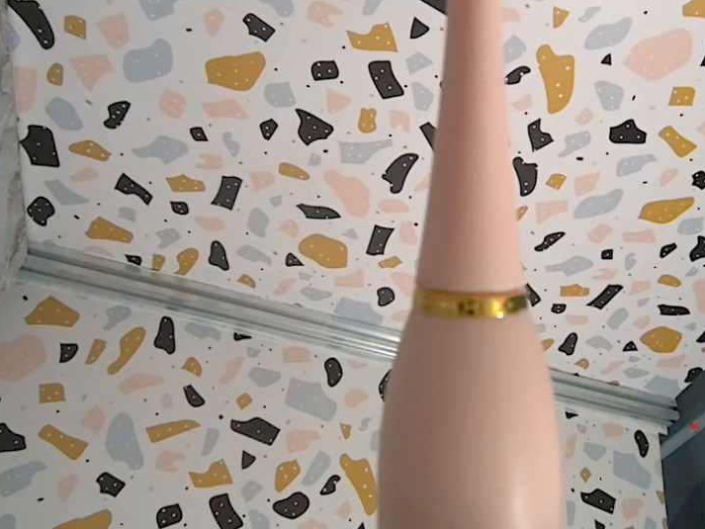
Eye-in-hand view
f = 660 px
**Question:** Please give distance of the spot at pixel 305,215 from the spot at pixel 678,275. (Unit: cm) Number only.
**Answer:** 48.9

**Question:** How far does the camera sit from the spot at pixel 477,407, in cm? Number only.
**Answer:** 7.5

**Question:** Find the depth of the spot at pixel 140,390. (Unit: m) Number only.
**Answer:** 0.841

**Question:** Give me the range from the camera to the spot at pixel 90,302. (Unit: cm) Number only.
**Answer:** 88.0

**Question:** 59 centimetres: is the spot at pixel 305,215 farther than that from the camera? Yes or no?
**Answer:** yes

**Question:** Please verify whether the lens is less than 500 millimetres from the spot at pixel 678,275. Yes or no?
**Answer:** no

